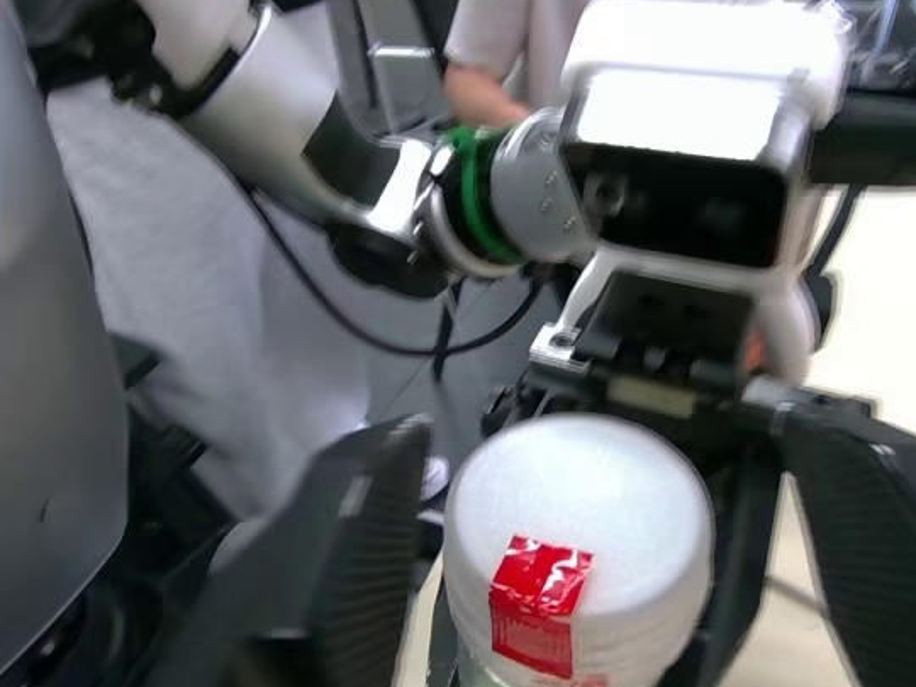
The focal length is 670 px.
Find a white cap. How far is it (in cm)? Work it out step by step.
Pixel: (594, 484)
Endpoints: (445, 556), (711, 556)
Span in pixels = 711 - 445 = 266 px
Real span ≈ 3.7 cm
Depth = focal length × real span / span in pixels = 670 × 3.7 / 266 = 9.3 cm
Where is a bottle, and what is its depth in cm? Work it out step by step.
Pixel: (579, 518)
Endpoints: (448, 598), (697, 620)
Span in pixels = √((697 - 448)² + (620 - 598)²) = 250 px
Real span ≈ 3.5 cm
Depth = focal length × real span / span in pixels = 670 × 3.5 / 250 = 9.4 cm
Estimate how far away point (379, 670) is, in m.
0.079
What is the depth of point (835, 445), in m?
0.084
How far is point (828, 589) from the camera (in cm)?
8.6
